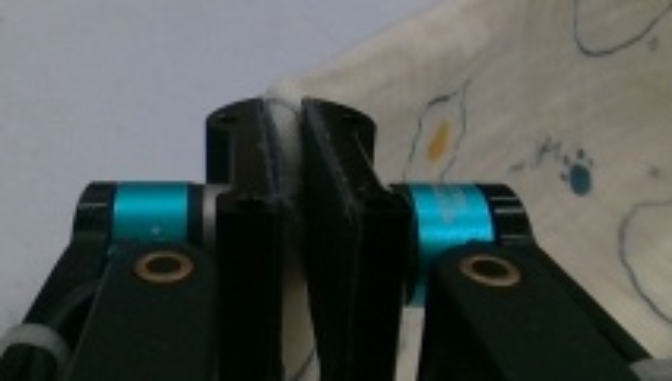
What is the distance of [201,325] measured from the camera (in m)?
0.062

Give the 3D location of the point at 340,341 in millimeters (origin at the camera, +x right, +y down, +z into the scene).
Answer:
(0, 18, 85)

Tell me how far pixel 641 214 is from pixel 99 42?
0.185m

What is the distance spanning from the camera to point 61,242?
0.173 metres

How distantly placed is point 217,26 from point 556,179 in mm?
124

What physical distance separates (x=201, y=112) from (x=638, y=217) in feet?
0.469

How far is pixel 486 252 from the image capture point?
7.8cm

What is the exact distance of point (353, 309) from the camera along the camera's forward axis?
8.2 centimetres

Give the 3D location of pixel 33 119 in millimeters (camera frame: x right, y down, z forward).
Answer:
(-91, -21, 195)

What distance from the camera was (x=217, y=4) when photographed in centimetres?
25.2

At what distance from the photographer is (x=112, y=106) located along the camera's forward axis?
0.207m

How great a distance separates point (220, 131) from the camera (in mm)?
97

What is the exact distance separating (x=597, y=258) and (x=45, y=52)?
18.3cm

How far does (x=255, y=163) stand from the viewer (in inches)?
3.51

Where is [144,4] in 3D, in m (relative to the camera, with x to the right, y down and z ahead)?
(-0.070, -0.068, 0.241)

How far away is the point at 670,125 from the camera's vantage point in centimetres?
26.4

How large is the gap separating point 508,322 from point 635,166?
20.2 cm
